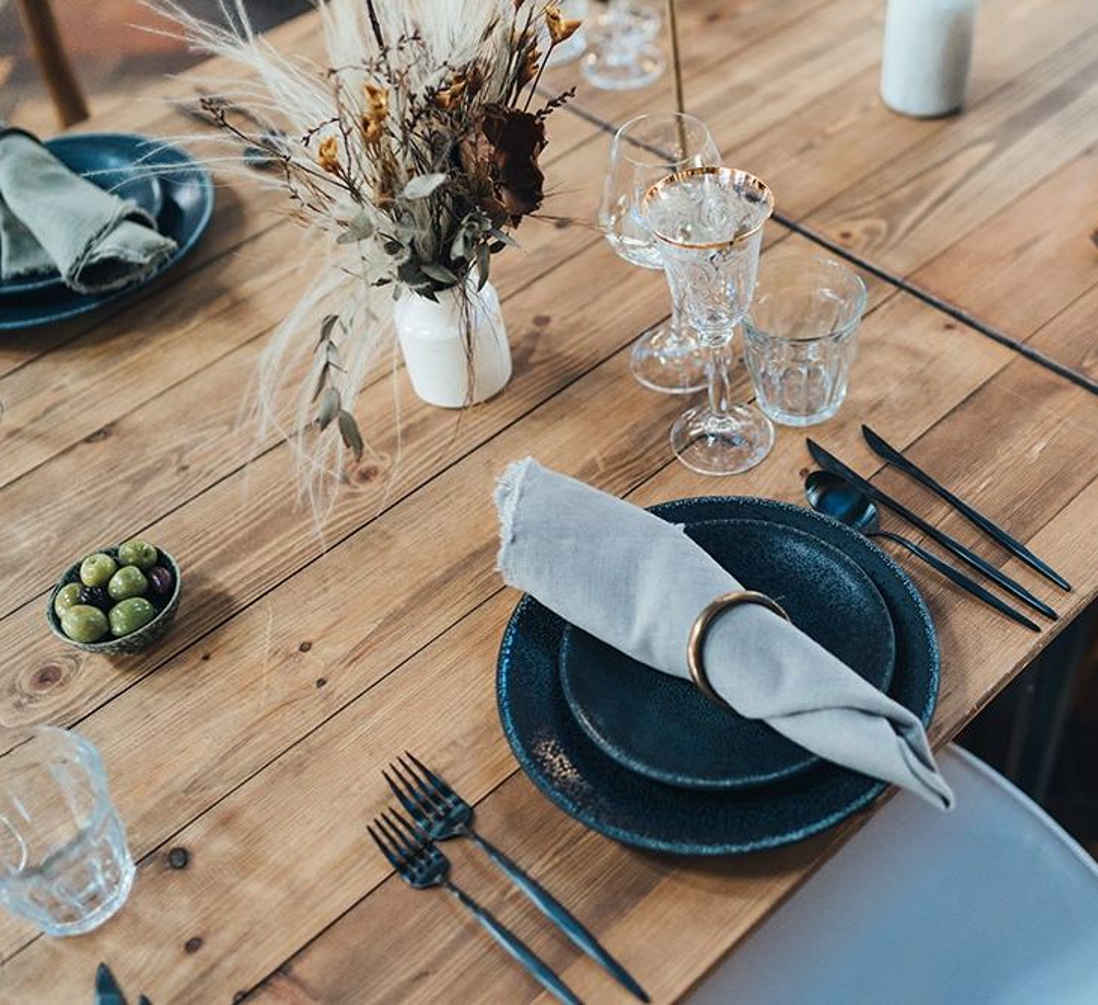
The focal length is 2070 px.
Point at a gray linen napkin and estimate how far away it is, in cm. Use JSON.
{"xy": [667, 598], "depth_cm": 119.4}
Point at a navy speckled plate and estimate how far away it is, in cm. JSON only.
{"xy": [698, 808], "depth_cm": 115.4}
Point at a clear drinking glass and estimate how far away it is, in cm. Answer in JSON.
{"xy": [714, 300], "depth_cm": 130.7}
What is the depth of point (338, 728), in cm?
124.6
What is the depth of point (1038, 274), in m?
1.480
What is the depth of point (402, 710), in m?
1.249
